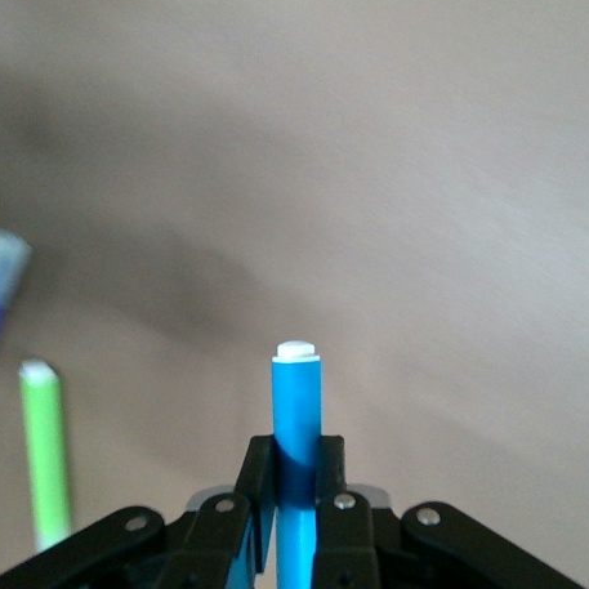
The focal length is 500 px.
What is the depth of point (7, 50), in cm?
24.0
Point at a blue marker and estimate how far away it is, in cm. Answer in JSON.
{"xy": [4, 259], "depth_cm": 25.2}
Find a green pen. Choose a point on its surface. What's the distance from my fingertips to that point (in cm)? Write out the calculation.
Where the fingertips would meet: at (296, 463), depth ≈ 16.4 cm
Green pen: at (38, 379), depth ≈ 26.1 cm
Ahead = object depth - fingertip depth = 26.1 - 16.4 = 9.7 cm
Right of the fingertips ≈ -14.3 cm
Down from the fingertips ≈ -0.8 cm
Distance = √(ahead² + right² + down²) = √(9.7² + (-14.3)² + (-0.8)²) = 17.3 cm
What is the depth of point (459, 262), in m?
0.258
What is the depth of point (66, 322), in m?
0.266
